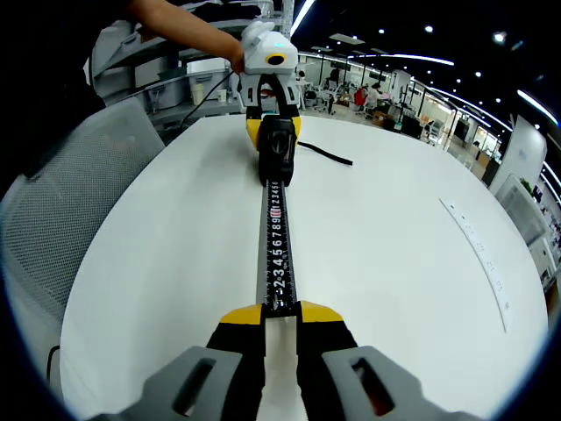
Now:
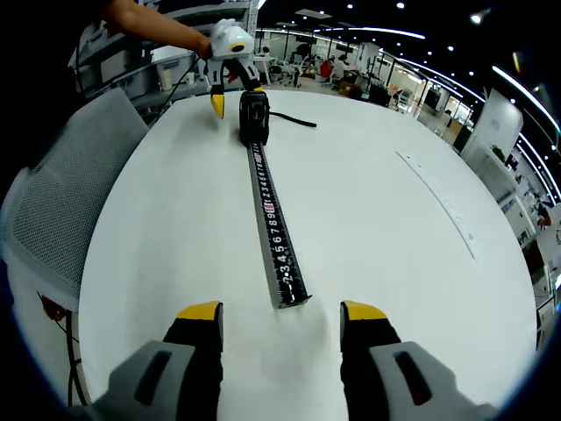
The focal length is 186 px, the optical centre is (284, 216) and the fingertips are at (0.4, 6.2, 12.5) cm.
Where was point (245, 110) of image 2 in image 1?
[265, 138]
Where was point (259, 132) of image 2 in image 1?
[280, 168]
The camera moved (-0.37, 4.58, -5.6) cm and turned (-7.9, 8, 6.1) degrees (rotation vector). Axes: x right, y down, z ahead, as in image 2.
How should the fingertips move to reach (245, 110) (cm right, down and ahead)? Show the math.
Same point in image 1: (265, 138)
Lens distortion: too large to triangulate
Depth by eye ≈ 25.3 cm
Right of the camera ≈ -6.0 cm
Down from the camera ≈ -16.8 cm
Offset = (right, down, depth) − fingertips = (-6.0, -16.8, 25.3) − (0.4, 6.2, 12.5) = (-6.4, -23.0, 12.8) cm
If I closed now, would that point be between the fingertips? no
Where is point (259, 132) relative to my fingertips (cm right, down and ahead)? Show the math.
Same point in image 1: (280, 168)
Lens distortion: too large to triangulate
Depth by eye ≈ 27.2 cm
Right of the camera ≈ -4.0 cm
Down from the camera ≈ -13.5 cm
Offset = (right, down, depth) − fingertips = (-4.0, -13.5, 27.2) − (0.4, 6.2, 12.5) = (-4.4, -19.7, 14.7) cm
If I closed now, would that point be between the fingertips? no
